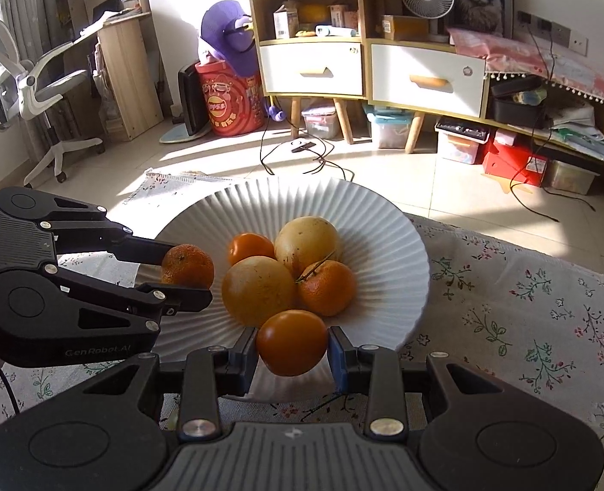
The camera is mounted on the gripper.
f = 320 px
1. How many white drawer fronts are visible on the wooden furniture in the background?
Two
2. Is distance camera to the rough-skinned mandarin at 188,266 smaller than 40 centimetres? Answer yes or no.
yes
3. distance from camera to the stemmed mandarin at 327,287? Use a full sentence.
The depth of the stemmed mandarin at 327,287 is 18.7 centimetres.
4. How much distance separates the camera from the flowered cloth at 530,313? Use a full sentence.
The flowered cloth at 530,313 sits 19.5 centimetres from the camera.
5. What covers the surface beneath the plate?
A pale cloth with a floral pattern
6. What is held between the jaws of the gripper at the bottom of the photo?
A smooth, round orange fruit resembling a tomato
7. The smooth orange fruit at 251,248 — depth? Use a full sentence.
The estimated depth of the smooth orange fruit at 251,248 from the camera is 22.7 centimetres.
